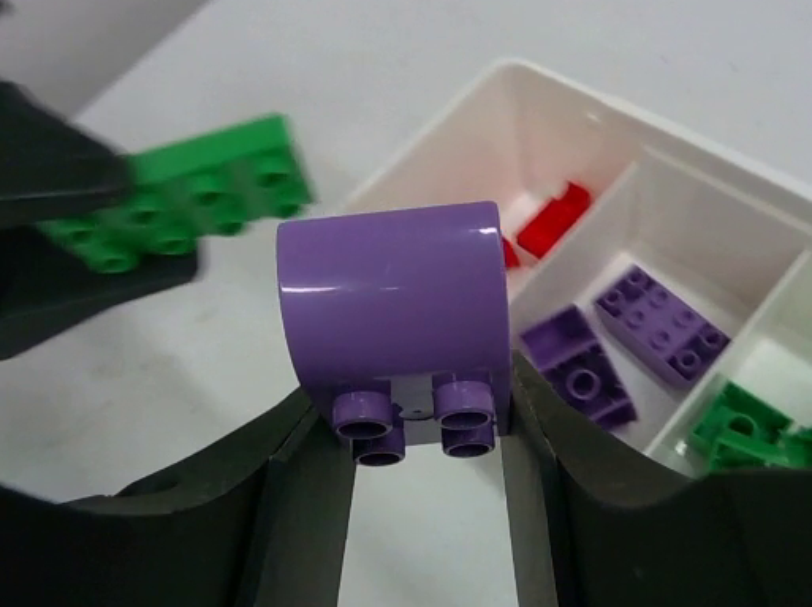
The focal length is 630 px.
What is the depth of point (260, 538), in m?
0.070
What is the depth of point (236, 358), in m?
0.379
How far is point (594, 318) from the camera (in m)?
0.331
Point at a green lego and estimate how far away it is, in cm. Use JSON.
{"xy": [219, 180], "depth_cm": 15.1}
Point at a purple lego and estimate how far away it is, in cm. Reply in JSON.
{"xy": [641, 312], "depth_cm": 30.3}
